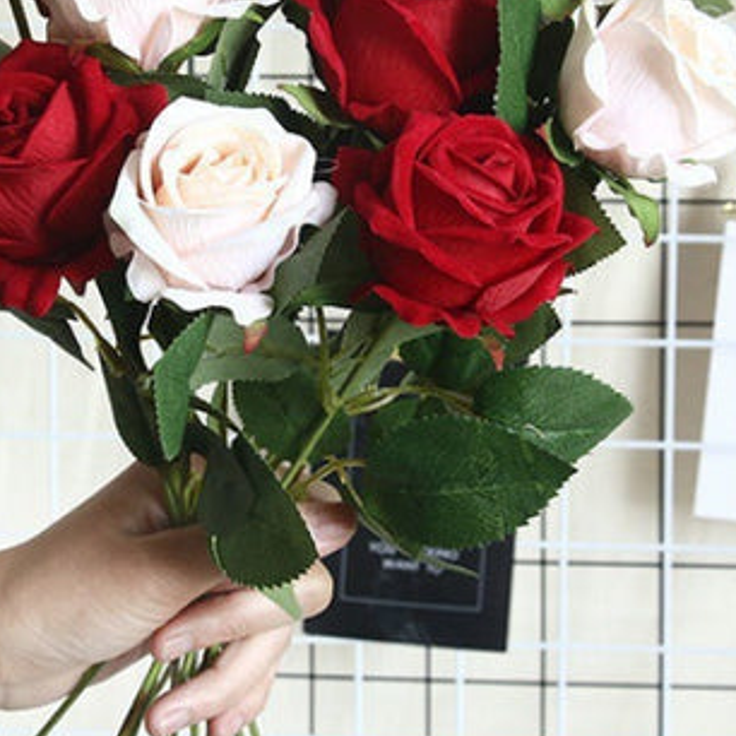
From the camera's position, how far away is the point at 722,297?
1074 millimetres

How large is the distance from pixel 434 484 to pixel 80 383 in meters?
0.63

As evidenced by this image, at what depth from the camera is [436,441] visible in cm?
54

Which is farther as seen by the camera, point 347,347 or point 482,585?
point 482,585

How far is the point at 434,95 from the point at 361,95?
25mm

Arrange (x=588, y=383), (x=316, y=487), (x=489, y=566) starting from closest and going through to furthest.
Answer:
(x=588, y=383) < (x=316, y=487) < (x=489, y=566)

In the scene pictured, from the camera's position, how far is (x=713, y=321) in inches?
43.6

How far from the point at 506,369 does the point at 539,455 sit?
54mm

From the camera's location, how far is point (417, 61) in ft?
1.58

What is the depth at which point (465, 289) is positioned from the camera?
1.52 ft

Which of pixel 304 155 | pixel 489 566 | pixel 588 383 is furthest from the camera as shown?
pixel 489 566

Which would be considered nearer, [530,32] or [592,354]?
[530,32]

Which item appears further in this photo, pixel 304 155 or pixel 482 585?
pixel 482 585

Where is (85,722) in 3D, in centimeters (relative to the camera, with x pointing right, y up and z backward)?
(-22, -27, -118)

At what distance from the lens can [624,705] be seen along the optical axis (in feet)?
3.83

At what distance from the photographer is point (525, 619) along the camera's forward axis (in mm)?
1155

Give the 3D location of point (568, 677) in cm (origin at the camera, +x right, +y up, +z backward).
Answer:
(15, -23, -116)

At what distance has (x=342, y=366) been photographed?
56cm

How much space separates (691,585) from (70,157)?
79cm

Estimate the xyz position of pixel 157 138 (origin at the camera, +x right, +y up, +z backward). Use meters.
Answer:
(-0.06, 0.07, -0.46)

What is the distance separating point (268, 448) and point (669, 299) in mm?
569

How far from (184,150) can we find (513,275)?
0.35ft

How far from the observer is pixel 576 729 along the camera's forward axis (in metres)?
1.17
